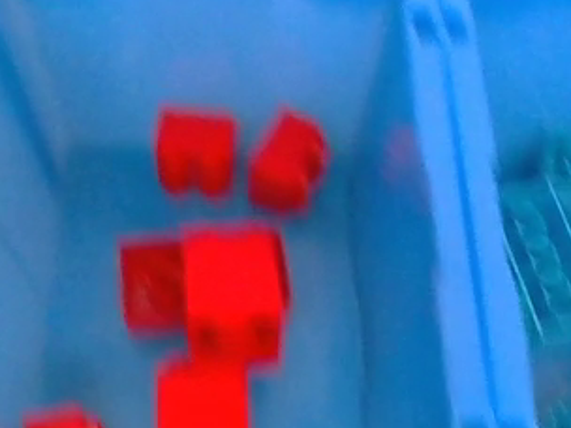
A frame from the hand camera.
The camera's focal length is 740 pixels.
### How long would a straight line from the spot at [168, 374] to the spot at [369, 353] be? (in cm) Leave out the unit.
7.9

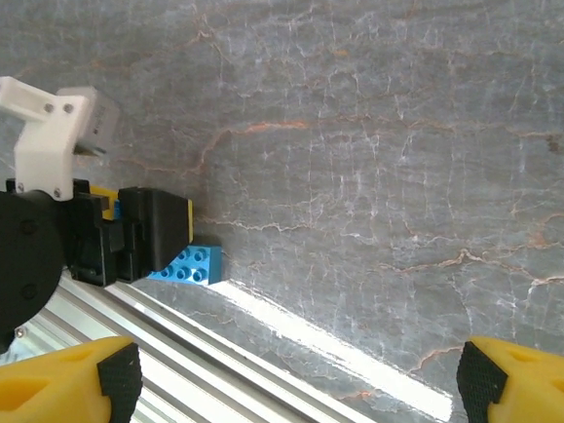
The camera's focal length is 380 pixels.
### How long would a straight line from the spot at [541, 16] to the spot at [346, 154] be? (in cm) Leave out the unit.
16.0

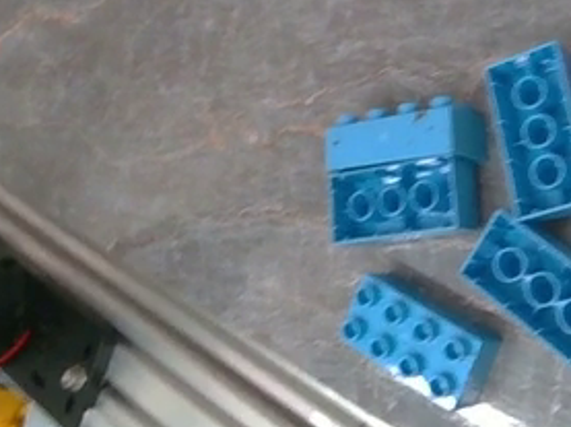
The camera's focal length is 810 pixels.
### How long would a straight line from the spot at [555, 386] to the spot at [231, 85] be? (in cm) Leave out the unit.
23.2

